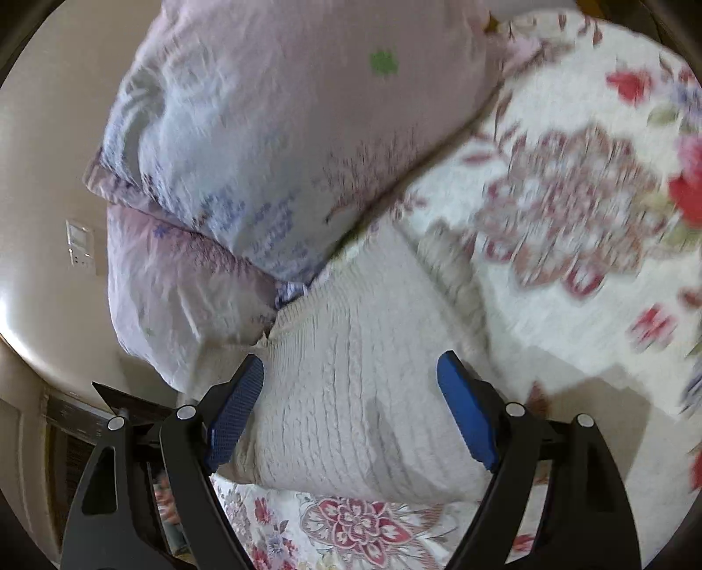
**What depth does the camera see pixel (563,183) at? Measure in cm.**
around 12.0 cm

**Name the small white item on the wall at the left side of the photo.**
A switch or outlet plate

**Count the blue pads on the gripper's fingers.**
There are two blue pads.

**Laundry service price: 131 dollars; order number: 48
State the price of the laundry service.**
131 dollars

**how far the flowered bedspread at (570,285) from pixel (563,183)
Measure in cm.**
around 6.7 cm

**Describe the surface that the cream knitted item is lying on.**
A floral-patterned bed cover

**Compare the depth of pixel (495,114) and the flowered bedspread at (570,285); which is closer to the camera?**
the flowered bedspread at (570,285)

